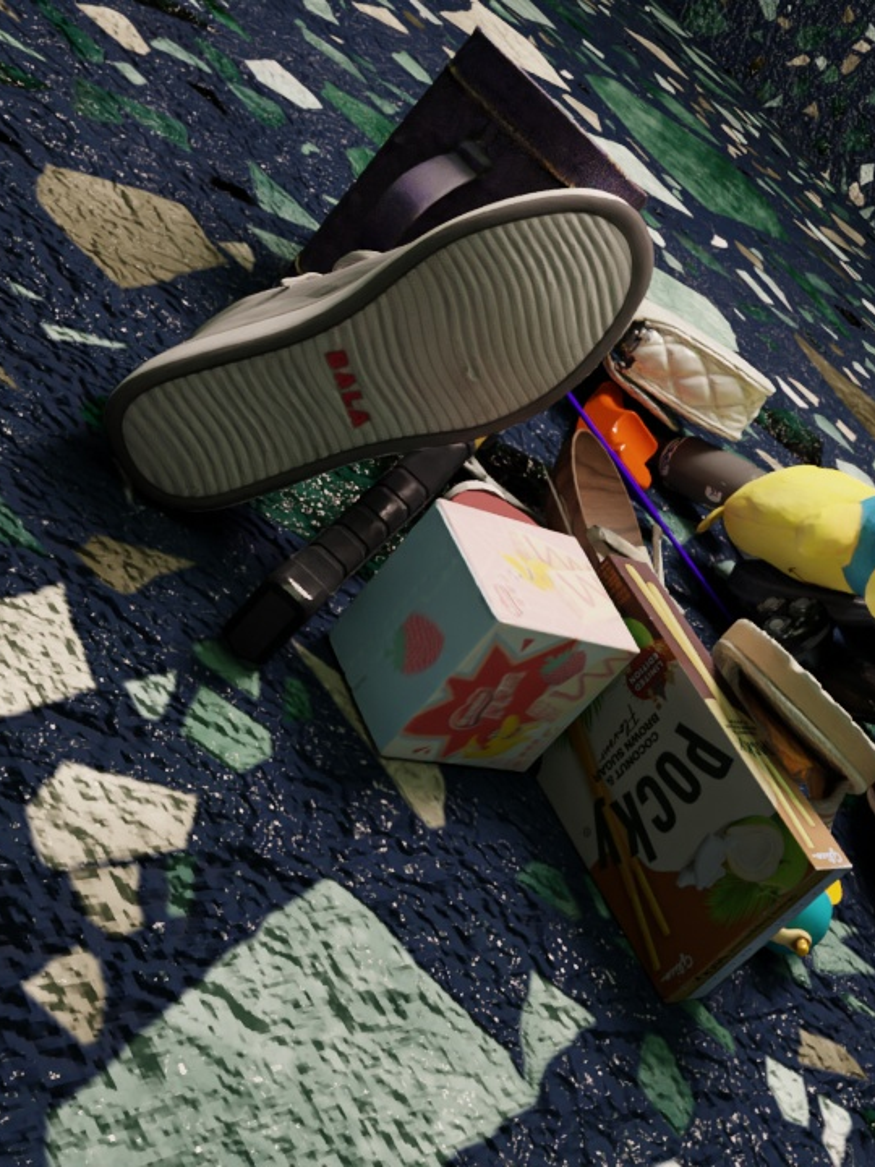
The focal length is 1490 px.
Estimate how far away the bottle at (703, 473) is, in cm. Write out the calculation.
Opposite edges: (653, 464), (765, 472)
Actual size parallel to the image plane ≈ 8.6 cm
Size in pixels = √((765 − 653)² + (472 − 464)²) = 112 px
Depth = focal length × actual size / size in pixels = 1490 × 8.6 / 112 = 114.4 cm
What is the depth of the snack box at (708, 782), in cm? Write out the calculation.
Opposite edges: (601, 562), (827, 893)
Actual size parallel to the image plane ≈ 19.0 cm
Size in pixels = √((827 − 601)² + (893 − 562)²) = 401 px
Depth = focal length × actual size / size in pixels = 1490 × 19.0 / 401 = 70.6 cm
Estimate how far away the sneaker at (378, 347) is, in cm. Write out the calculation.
Opposite edges: (115, 454), (652, 257)
Actual size parallel to the image plane ≈ 27.5 cm
Size in pixels = √((652 − 115)² + (454 − 257)²) = 572 px
Depth = focal length × actual size / size in pixels = 1490 × 27.5 / 572 = 71.6 cm
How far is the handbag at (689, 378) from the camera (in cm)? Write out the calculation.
Opposite edges: (622, 336), (754, 420)
Actual size parallel to the image plane ≈ 12.4 cm
Size in pixels = √((754 − 622)² + (420 − 336)²) = 156 px
Depth = focal length × actual size / size in pixels = 1490 × 12.4 / 156 = 118.4 cm
